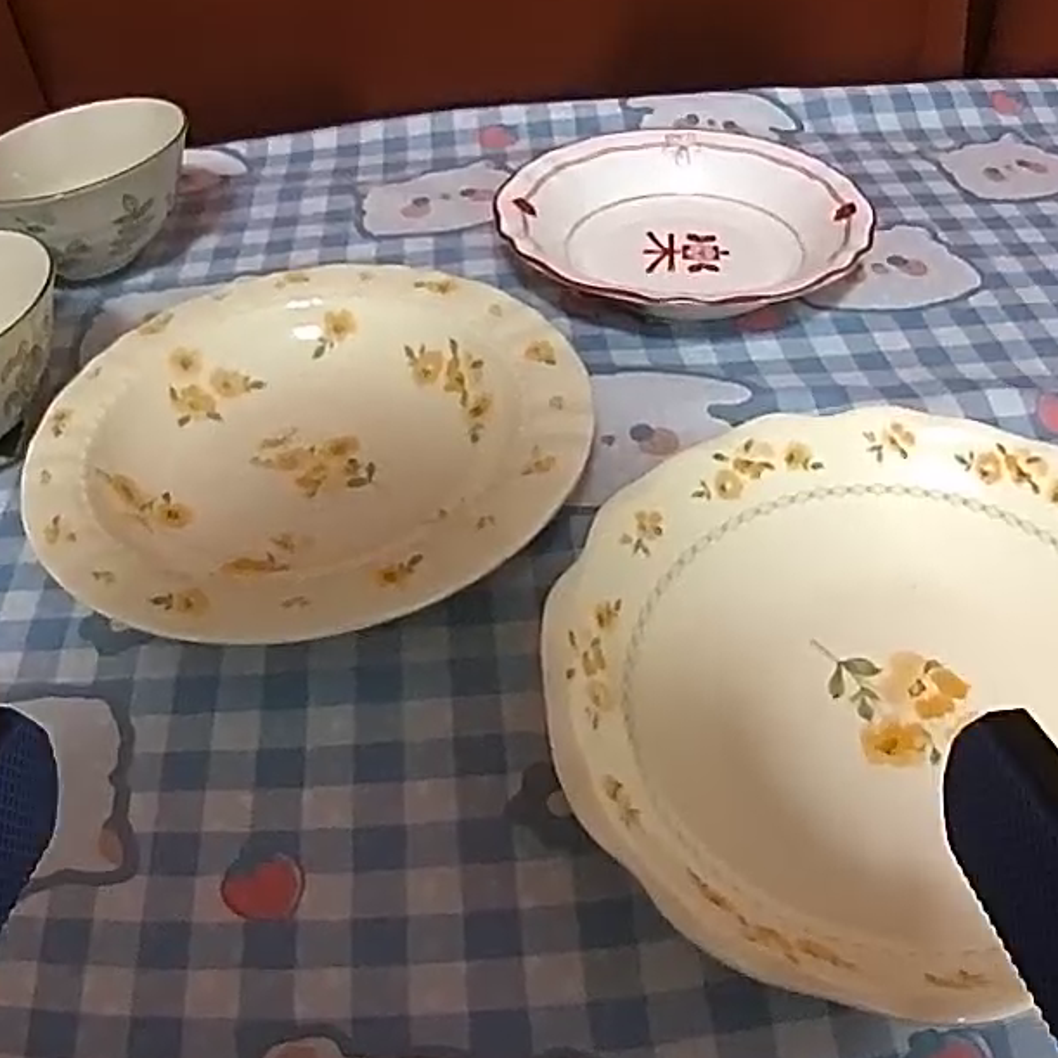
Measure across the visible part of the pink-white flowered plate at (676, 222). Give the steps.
Actual size ~ 17.2 cm
Edges: (499, 225), (873, 225)
Apparent size = 873 - 499 = 374 px
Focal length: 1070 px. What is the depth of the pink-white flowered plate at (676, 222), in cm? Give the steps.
Depth = focal length * actual size / apparent size = 1070 * 17.2 / 374 = 49.2 cm
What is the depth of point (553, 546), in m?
0.362
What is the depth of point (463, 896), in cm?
26.2
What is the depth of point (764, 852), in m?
0.256
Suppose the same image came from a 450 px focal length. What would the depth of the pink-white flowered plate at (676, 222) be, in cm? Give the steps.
Depth = focal length * actual size / apparent size = 450 * 17.2 / 374 = 20.7 cm
